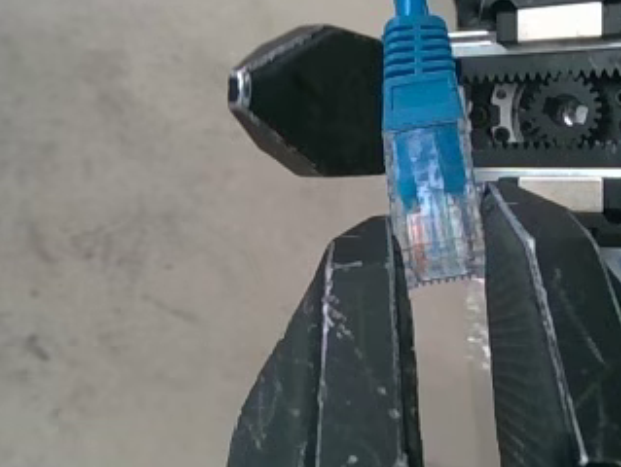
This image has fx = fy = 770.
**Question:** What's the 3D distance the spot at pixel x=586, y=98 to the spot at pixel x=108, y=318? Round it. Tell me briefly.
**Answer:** roughly 0.14 meters

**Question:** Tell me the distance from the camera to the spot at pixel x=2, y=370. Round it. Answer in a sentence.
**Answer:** I'd say 0.18 meters.

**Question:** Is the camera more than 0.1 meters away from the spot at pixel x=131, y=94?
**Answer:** Yes.

